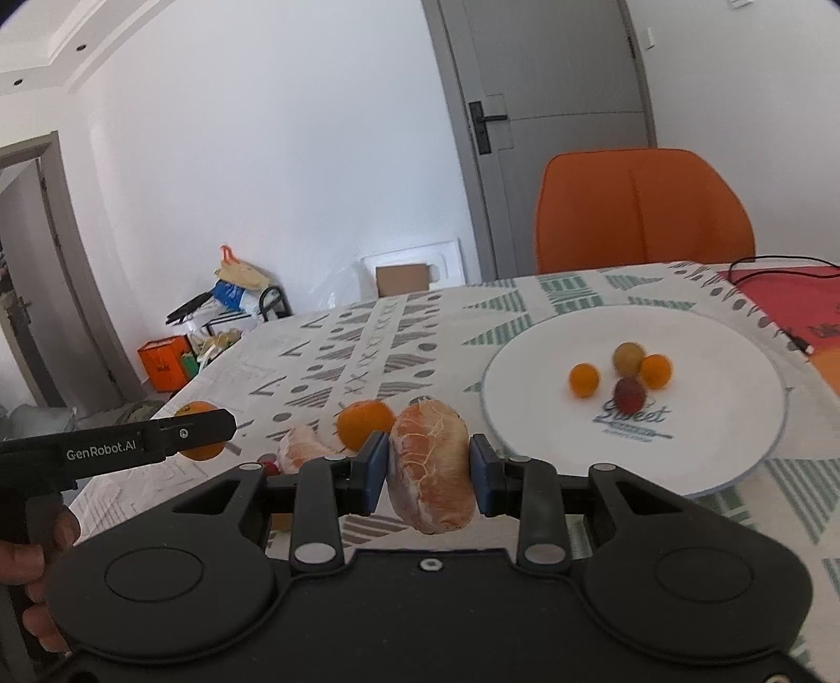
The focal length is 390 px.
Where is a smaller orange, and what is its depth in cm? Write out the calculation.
Position in the image: (363, 418)
Edges: (338, 437), (388, 407)
Span in the image = √((388 − 338)² + (437 − 407)²) = 58 px
Physical span ≈ 4.1 cm
Distance = focal length × physical span / span in the image = 390 × 4.1 / 58 = 27.6 cm
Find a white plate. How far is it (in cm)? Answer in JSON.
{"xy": [701, 432], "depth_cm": 19.9}
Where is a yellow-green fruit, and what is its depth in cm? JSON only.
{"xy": [628, 356], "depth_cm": 26.1}
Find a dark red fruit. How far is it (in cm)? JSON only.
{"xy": [628, 394], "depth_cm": 22.9}
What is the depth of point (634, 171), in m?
0.66
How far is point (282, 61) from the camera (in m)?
1.34
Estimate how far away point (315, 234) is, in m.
1.73
